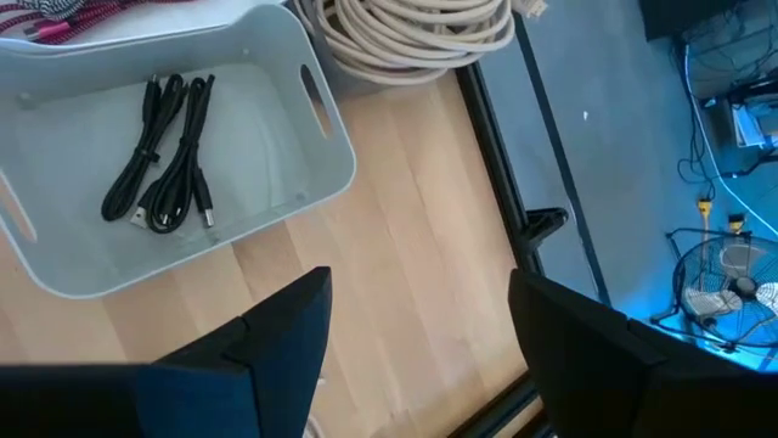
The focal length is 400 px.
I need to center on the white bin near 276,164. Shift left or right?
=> Left for the white bin near 276,164.
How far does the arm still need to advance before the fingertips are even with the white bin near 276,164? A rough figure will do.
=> 24 centimetres or so.
